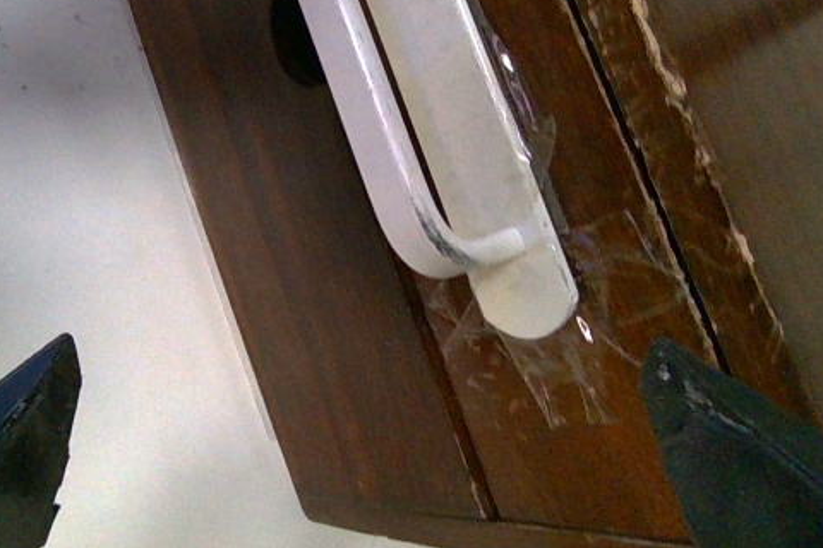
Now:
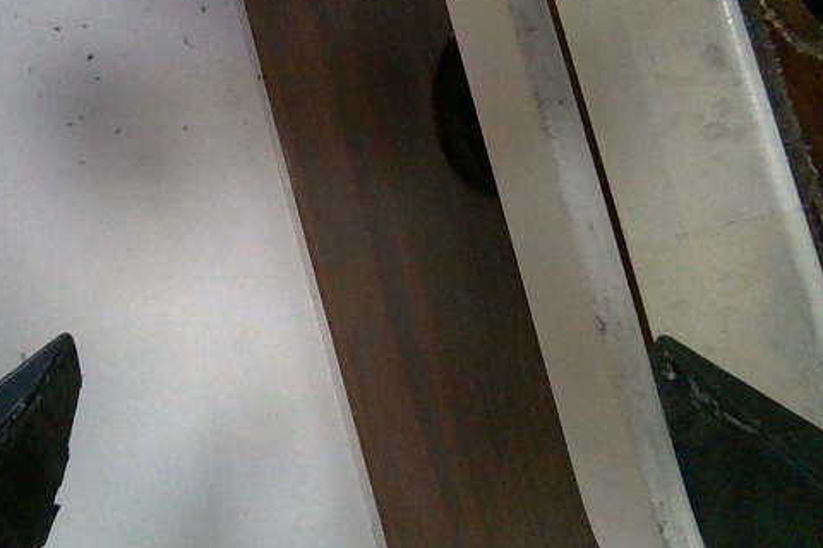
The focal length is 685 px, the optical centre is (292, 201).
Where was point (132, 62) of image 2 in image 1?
[33, 34]
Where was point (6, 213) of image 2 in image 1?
out of view
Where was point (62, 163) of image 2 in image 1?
out of view
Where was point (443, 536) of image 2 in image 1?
[311, 377]
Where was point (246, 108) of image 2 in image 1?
[131, 73]
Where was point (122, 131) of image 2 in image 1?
[28, 88]
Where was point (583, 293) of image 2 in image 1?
[358, 75]
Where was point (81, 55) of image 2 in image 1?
out of view
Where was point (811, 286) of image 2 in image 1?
[486, 75]
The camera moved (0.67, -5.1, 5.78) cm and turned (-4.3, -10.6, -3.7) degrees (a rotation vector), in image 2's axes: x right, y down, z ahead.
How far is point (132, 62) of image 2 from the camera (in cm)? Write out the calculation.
Same point in image 1: (33, 34)
Lens distortion: small
Corrected for the turn = (33, 34) rotated by (4.3, 10.6, 3.7) degrees = (178, -24)
Parallax in y = -24 - 62 = -86 px
Pixels from centre = -24 - 201 = -225 px
Depth = (focal length * move down - pixels from centre * move ahead) / parallax = (685 * (-5.1) - (-225) * 5.78) / (-86) = (-3493.5 - (-1300.5)) / (-86) = -2193 / (-86) = 25.5 cm
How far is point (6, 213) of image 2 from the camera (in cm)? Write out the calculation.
Same point in image 1: out of view, so can't triangulate
Depth: about 22.2 cm
